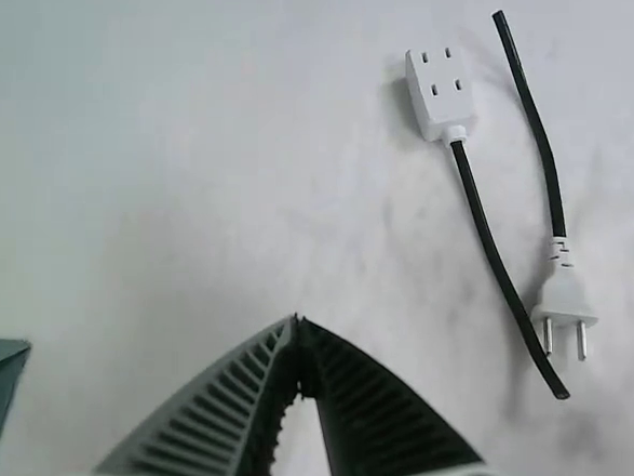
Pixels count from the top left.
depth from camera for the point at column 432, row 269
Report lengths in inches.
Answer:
Around 8.1 inches.
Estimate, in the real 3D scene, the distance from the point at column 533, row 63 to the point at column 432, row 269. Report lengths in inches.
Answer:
Around 4.6 inches.
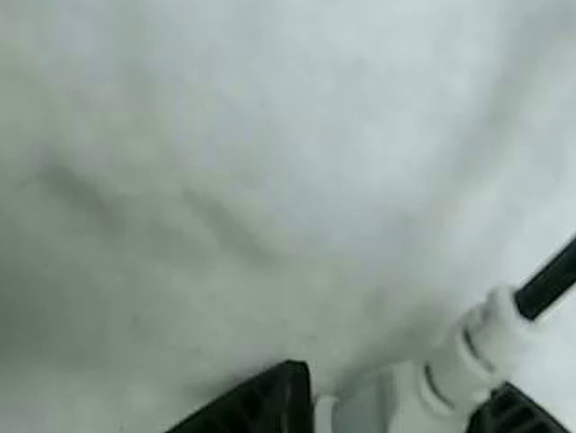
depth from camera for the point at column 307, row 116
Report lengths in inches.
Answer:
Around 4.3 inches.
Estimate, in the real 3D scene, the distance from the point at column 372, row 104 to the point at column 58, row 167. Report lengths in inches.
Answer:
Around 1.7 inches.
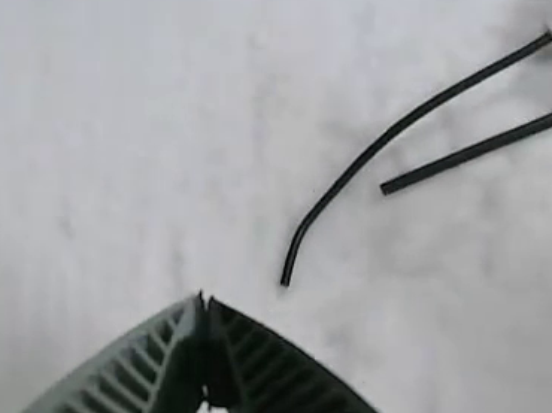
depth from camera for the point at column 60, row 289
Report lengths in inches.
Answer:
Around 9.6 inches.
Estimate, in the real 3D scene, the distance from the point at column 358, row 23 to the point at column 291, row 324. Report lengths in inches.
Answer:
Around 4.4 inches.
